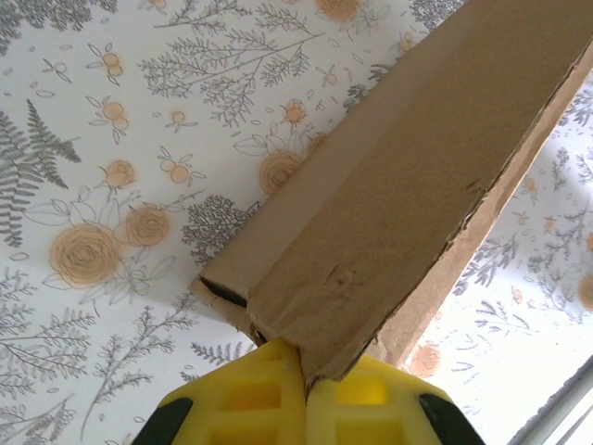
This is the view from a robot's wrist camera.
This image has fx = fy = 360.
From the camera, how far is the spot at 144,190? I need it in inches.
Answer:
10
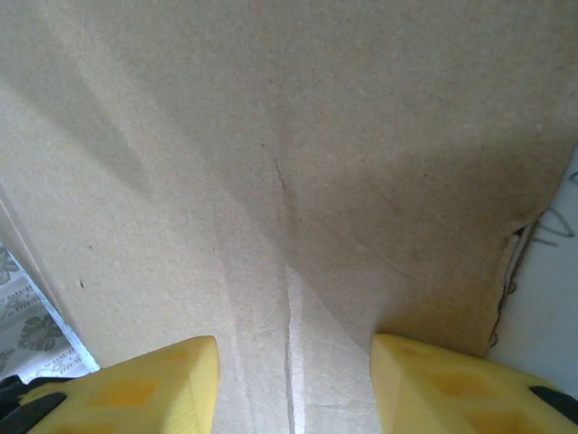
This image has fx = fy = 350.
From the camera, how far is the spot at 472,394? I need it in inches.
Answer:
3
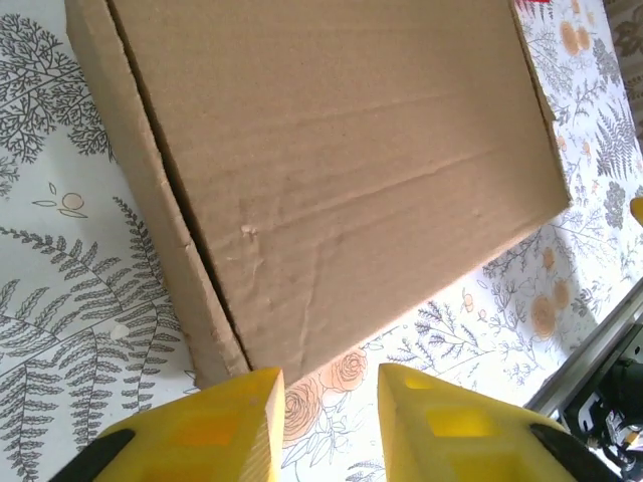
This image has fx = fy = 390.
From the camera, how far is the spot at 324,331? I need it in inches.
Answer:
6
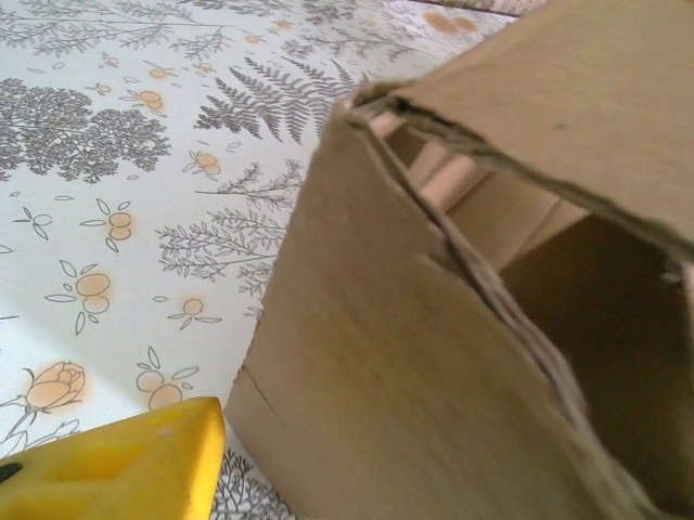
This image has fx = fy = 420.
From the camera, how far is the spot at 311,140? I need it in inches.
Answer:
11
